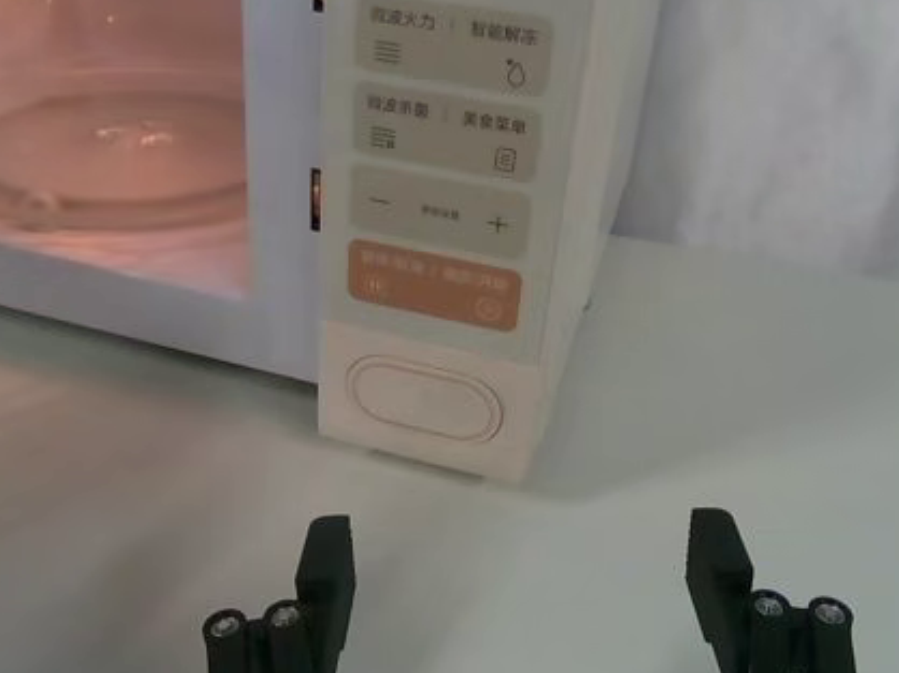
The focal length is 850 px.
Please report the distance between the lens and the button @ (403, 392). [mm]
about 298 mm

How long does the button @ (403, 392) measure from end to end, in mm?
about 55 mm

